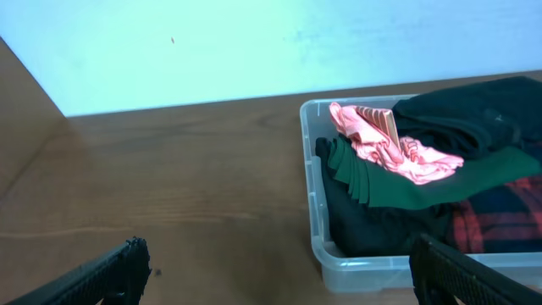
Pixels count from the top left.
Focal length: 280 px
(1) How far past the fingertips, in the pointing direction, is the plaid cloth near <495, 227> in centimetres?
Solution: 15 cm
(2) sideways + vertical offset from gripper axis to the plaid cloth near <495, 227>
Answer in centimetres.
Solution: 24 cm right, 12 cm down
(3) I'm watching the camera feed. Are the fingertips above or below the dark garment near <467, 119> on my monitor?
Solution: below
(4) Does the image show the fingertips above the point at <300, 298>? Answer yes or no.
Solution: yes
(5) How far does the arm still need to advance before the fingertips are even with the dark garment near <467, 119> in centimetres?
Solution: 25 cm
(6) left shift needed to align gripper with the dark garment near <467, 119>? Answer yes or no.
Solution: no
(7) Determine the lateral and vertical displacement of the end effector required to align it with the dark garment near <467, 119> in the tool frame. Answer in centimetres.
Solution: 24 cm right, 4 cm down
